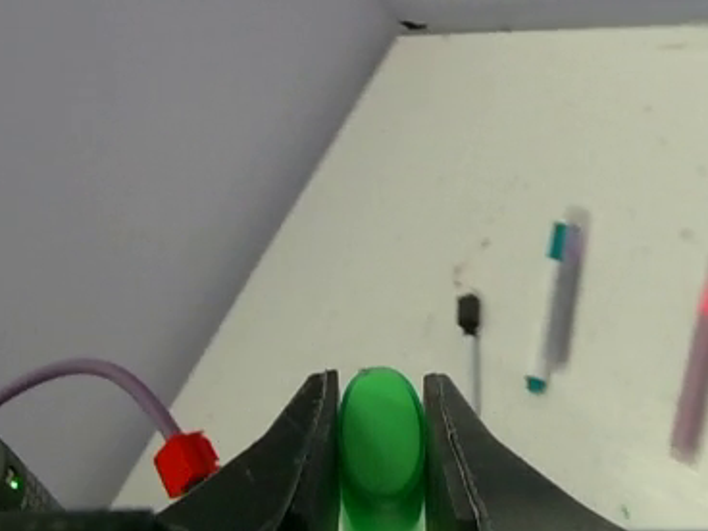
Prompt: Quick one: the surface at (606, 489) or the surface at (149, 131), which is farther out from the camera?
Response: surface at (149, 131)

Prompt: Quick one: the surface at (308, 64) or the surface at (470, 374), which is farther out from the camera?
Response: surface at (308, 64)

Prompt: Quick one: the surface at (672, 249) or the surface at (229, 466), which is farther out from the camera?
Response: surface at (672, 249)

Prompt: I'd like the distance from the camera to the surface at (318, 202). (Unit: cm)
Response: 80

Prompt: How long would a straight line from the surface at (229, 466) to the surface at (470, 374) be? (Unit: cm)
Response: 44

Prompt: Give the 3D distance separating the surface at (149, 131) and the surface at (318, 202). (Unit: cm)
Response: 19

